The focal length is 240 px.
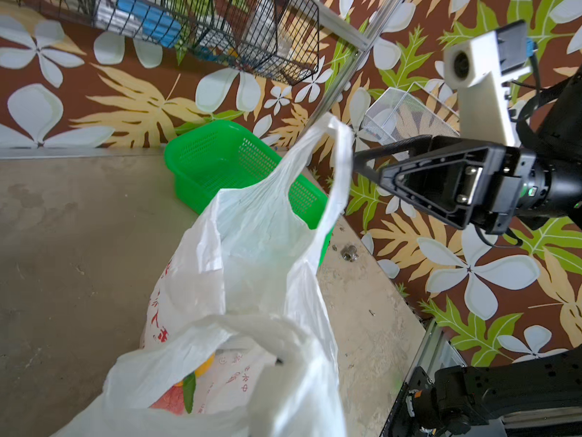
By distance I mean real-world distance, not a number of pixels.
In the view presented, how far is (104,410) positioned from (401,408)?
0.62 metres

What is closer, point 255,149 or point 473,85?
point 473,85

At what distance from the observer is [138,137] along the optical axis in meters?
0.56

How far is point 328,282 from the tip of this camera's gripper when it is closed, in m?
0.55

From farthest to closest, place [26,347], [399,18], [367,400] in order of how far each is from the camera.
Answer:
1. [399,18]
2. [367,400]
3. [26,347]

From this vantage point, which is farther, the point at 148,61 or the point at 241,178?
the point at 241,178

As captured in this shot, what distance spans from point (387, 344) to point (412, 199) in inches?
21.14

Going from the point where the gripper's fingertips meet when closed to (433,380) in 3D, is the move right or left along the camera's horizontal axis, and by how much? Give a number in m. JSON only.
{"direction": "right", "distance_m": 0.046}

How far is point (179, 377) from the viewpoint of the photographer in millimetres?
107

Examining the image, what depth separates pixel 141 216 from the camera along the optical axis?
467 millimetres

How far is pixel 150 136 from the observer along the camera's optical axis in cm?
57.7

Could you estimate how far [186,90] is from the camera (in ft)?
1.78

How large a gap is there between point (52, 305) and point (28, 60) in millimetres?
334

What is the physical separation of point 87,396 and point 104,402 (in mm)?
345

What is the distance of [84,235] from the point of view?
1.313 ft

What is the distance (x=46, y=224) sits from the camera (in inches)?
15.07

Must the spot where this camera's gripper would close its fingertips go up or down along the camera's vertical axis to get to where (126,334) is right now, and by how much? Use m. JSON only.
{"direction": "down", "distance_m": 0.105}

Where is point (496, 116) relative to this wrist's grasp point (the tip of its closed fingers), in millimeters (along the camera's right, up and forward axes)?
(160, 124, 91)

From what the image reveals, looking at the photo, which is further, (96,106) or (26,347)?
(96,106)

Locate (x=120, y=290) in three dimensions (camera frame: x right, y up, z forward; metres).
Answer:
(-0.260, -0.103, 0.383)

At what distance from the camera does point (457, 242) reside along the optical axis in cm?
68.0

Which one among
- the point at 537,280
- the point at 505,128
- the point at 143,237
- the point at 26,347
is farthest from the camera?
the point at 537,280

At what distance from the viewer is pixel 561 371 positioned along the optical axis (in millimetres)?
354

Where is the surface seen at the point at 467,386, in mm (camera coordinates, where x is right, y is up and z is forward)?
(51, -45, 69)

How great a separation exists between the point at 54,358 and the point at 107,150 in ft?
1.23

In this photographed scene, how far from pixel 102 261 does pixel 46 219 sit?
10.2 centimetres

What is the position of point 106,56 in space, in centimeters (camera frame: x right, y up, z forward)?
(-30.9, 25.4, 41.3)
